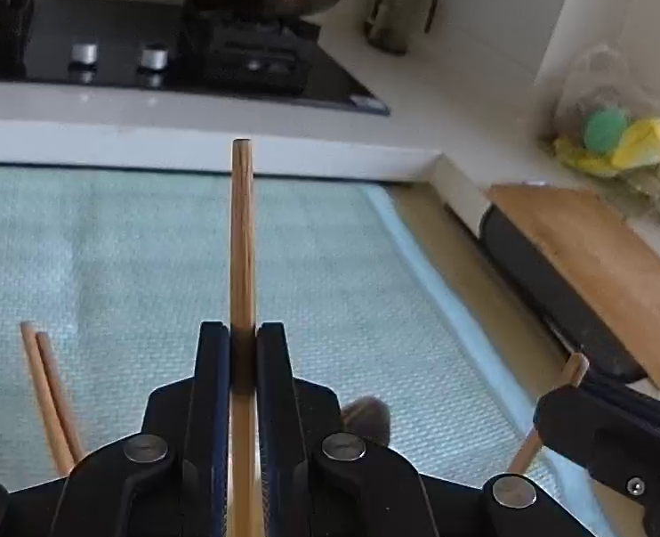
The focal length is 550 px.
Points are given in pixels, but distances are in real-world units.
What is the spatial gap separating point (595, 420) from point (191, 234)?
0.437 metres

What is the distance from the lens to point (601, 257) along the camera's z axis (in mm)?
566

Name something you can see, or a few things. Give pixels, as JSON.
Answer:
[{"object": "wooden chopstick", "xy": [242, 234]}]

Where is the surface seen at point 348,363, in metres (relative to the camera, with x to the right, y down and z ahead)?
(0.016, 0.078, 0.448)

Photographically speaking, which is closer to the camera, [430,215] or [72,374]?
[72,374]

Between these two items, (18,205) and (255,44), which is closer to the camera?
(18,205)

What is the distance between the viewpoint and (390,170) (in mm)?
694

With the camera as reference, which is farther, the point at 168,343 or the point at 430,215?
the point at 430,215

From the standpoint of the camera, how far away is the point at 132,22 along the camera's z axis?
76.9 cm

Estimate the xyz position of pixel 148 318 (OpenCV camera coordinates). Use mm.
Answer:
(-141, 41, 415)

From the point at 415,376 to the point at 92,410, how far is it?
0.261 meters

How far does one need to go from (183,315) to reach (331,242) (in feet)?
0.646

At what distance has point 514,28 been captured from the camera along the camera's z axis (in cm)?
84.4

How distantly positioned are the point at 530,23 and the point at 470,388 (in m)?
0.643

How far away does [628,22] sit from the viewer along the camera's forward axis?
0.806 metres

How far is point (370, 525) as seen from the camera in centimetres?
6.8

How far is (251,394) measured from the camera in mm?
120

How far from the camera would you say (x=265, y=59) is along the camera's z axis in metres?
0.755
